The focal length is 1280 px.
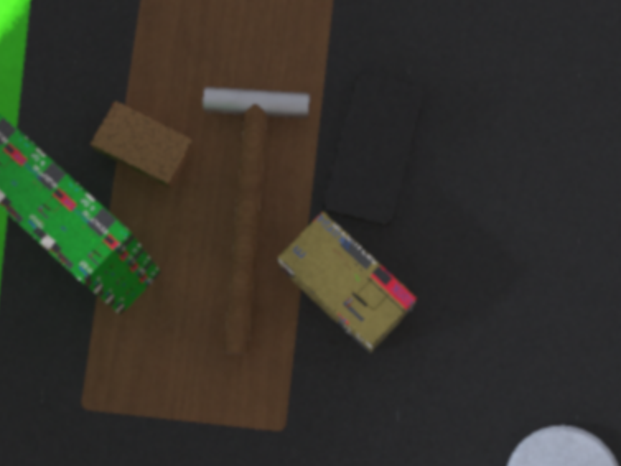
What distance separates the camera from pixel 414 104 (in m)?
1.350

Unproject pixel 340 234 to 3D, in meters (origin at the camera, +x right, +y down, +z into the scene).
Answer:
(0.029, 0.002, 1.259)

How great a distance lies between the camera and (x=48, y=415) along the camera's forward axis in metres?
1.298

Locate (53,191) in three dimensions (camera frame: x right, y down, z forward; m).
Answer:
(-0.228, -0.037, 1.130)

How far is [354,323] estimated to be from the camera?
124.1 cm

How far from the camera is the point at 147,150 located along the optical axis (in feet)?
4.351

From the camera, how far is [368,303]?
1.245 metres

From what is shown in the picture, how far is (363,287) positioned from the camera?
4.095ft

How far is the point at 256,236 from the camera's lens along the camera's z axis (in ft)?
4.306

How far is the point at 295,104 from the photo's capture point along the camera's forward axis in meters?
1.332

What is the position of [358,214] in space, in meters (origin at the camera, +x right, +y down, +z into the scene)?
(0.050, -0.019, 1.326)

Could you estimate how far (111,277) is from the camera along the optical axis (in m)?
1.177
